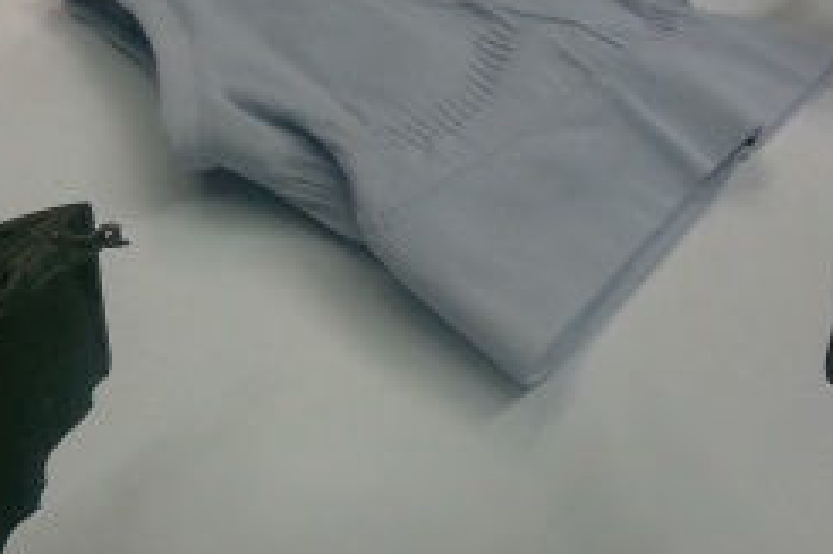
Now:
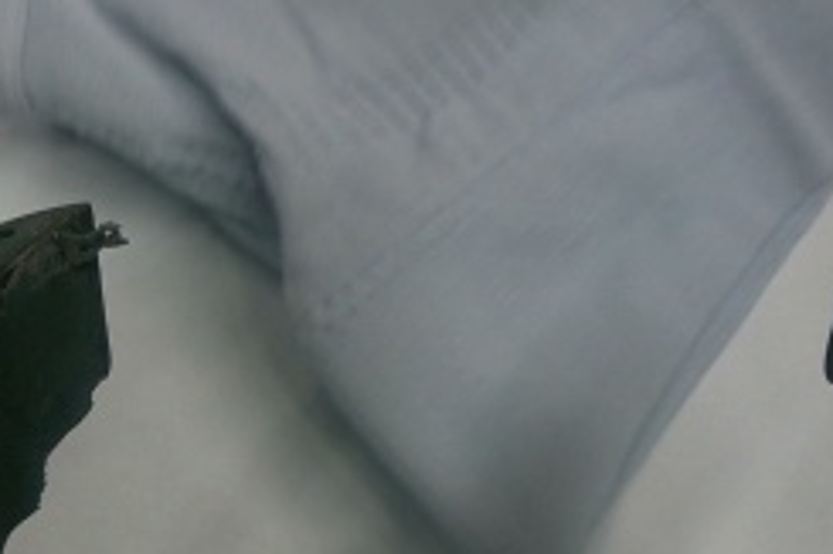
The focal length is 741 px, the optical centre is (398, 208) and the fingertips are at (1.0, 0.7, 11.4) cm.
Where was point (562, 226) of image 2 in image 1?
[522, 193]
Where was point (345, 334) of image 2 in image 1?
[393, 231]
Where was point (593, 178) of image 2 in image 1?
[539, 172]
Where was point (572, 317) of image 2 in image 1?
[536, 239]
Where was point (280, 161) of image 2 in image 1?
[348, 152]
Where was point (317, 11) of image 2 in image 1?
[358, 101]
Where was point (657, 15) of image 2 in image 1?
[569, 91]
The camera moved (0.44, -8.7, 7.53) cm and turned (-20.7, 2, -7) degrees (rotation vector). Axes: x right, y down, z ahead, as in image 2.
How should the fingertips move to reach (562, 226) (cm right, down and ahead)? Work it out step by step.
Same point in image 1: (522, 193)
Lens distortion: small
With the camera's turn undone = (522, 193) rotated by (20.7, -2, 7) degrees = (522, -72)
Disparity in y = -72 - 226 = -298 px
Pixels from centre = -72 - 208 = -280 px
Depth = (focal length · move down - pixels from centre · move ahead) / disparity = (741 · (-8.7) - (-280) · 7.53) / (-298) = (-6446.7 - (-2108.4)) / (-298) = -4338.3 / (-298) = 14.6 cm
Right of the camera = (x - centre x) · depth / focal length = (562 - 398) · 14.6 / 741 = 3.2 cm
Down from the camera = (y - centre y) · depth / focal length = (226 - 208) · 14.6 / 741 = 0.4 cm
Offset = (right, down, depth) - fingertips = (3.2, 0.4, 14.6) - (1.0, 0.7, 11.4) = (2.2, -0.3, 3.2) cm
Between the fingers? no
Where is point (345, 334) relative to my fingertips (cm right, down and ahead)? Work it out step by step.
Same point in image 1: (393, 231)
Lens distortion: small
With the camera's turn undone = (393, 231) rotated by (20.7, -2, 7) degrees = (380, -48)
Disparity in y = -48 - 334 = -382 px
Pixels from centre = -48 - 208 = -256 px
Depth = (focal length · move down - pixels from centre · move ahead) / disparity = (741 · (-8.7) - (-256) · 7.53) / (-382) = (-6446.7 - (-1927.68)) / (-382) = -4519.02 / (-382) = 11.8 cm
Right of the camera = (x - centre x) · depth / focal length = (345 - 398) · 11.8 / 741 = -0.8 cm
Down from the camera = (y - centre y) · depth / focal length = (334 - 208) · 11.8 / 741 = 2.0 cm
Offset = (right, down, depth) - fingertips = (-0.8, 2.0, 11.8) - (1.0, 0.7, 11.4) = (-1.8, 1.3, 0.4) cm
Between the fingers? maybe
